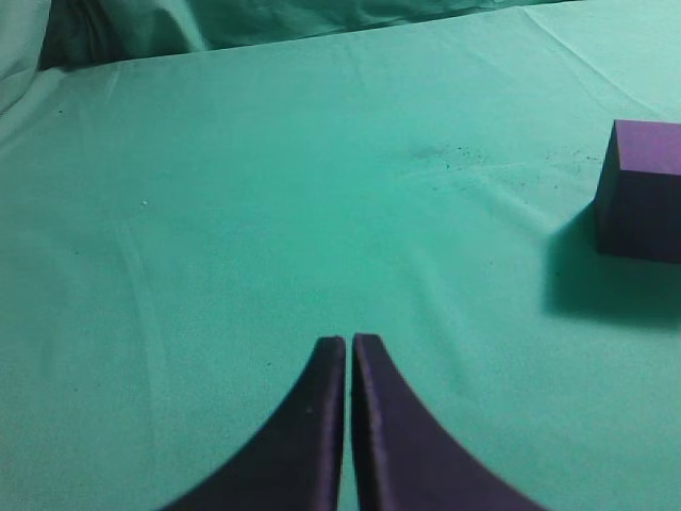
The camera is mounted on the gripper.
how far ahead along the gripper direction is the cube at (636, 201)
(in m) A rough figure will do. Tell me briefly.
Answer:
0.19 m along the approach axis.
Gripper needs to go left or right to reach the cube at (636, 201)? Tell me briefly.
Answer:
right
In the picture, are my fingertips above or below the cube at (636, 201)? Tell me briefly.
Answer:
The fingertips appear below the cube at (636, 201) in the picture.
